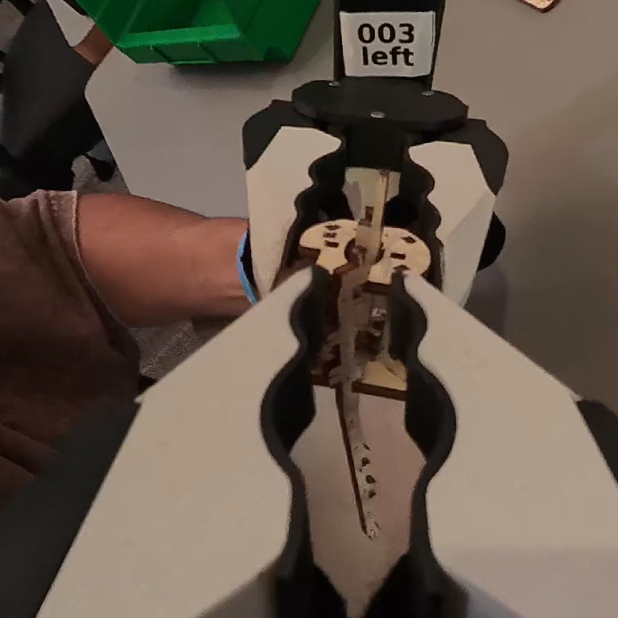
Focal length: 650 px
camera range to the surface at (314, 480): 362 mm
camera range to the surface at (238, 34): 501 mm
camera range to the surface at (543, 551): 69 mm
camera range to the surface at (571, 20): 369 mm
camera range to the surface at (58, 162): 1304 mm
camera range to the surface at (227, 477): 83 mm
